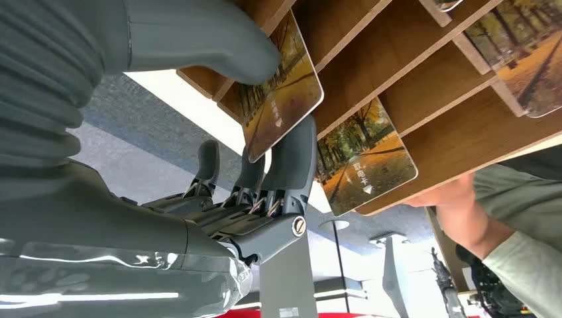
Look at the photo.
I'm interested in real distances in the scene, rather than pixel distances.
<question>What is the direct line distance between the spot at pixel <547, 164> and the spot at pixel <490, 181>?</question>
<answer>Somewhere around 0.123 m.</answer>
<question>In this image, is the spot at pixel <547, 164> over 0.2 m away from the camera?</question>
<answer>Yes</answer>
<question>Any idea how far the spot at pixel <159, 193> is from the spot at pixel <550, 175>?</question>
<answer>I'd say 1.796 m.</answer>
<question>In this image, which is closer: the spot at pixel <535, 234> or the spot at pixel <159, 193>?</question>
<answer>The spot at pixel <535, 234> sits closer.</answer>
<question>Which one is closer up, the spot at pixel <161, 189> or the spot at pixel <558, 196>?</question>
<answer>Closer: the spot at pixel <558, 196></answer>
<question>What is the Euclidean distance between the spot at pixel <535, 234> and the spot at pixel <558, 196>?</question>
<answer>It's about 0.092 m.</answer>
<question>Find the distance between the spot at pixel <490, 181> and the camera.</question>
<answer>0.666 m from the camera.</answer>
